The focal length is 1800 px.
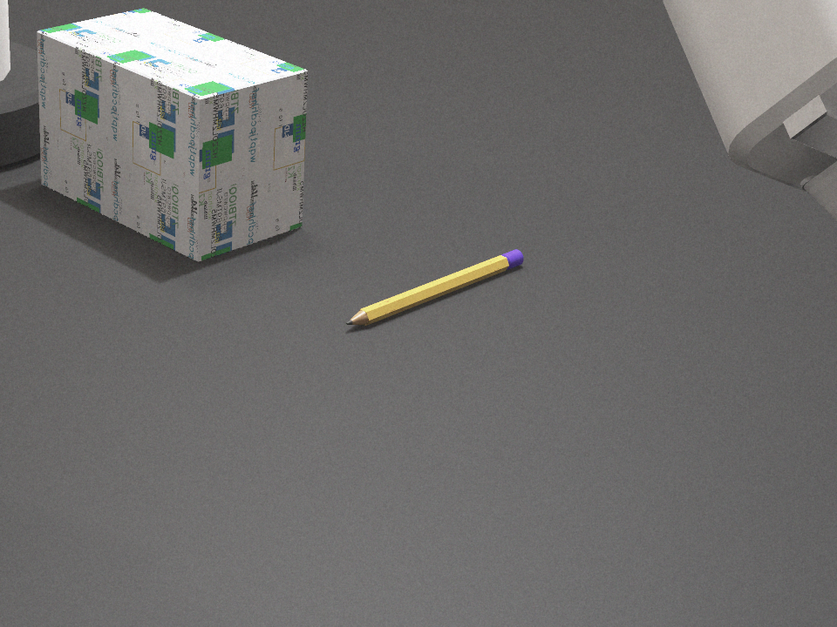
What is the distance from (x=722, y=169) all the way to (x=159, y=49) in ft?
1.03

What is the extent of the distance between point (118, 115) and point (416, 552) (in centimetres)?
30.4

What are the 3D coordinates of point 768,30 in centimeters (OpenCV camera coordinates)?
(8.4, -6.8, 43.2)

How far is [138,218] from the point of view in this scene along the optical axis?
837mm

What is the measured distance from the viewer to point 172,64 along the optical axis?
0.82 m

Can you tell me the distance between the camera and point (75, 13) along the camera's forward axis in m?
1.14

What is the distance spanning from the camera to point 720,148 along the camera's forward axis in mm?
993

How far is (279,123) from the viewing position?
2.697ft

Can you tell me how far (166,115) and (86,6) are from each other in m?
0.39

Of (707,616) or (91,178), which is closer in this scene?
(707,616)

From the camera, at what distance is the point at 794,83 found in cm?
42.3

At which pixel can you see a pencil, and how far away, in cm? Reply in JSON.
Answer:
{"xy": [437, 288], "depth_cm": 79.4}

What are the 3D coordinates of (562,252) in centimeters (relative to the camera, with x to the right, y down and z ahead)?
(6.8, -2.9, 85.2)

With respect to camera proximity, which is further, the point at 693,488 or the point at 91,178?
the point at 91,178

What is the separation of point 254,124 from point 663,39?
439mm

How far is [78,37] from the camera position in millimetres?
845

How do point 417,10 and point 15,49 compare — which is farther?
point 417,10

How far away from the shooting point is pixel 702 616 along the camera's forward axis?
0.59 meters
